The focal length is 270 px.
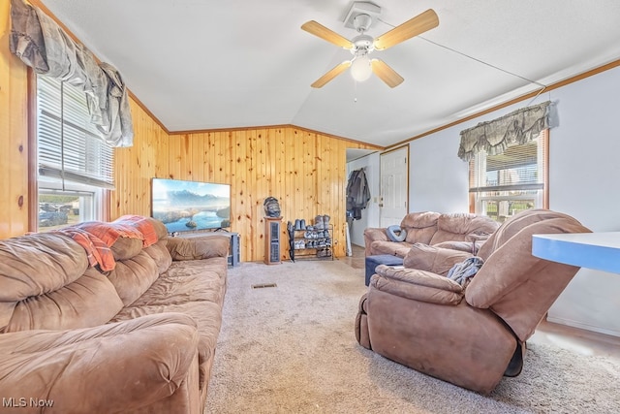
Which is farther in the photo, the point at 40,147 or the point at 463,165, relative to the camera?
the point at 463,165

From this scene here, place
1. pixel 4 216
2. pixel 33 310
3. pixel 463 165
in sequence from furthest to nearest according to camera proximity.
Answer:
pixel 463 165 > pixel 4 216 > pixel 33 310

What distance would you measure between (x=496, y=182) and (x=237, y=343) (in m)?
3.38

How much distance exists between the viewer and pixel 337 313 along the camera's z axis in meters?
2.51

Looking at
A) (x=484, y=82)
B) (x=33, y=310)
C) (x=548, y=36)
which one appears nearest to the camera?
(x=33, y=310)

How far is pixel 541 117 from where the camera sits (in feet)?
8.73

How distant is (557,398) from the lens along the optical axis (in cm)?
143

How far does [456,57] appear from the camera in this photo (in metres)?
2.36

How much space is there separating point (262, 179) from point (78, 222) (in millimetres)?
2904

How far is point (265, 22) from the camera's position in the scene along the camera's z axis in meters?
2.02

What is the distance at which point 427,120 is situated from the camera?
390cm

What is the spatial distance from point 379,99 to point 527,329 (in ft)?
9.35

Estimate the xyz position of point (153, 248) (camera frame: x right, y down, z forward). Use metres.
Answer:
(-1.35, 0.36, 2.34)

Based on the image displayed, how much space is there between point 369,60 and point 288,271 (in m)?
2.99

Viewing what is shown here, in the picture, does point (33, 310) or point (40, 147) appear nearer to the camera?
point (33, 310)

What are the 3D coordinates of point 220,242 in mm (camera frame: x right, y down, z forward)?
(-969, 387, 2932)

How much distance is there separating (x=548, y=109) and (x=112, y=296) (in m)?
3.85

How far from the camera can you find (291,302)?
280 centimetres

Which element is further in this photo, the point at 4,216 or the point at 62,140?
the point at 62,140

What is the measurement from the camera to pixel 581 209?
7.86 ft

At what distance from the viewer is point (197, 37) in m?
2.07

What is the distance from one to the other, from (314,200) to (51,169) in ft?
12.6

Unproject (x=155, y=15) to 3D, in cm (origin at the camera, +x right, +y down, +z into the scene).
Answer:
(-102, -126, 178)
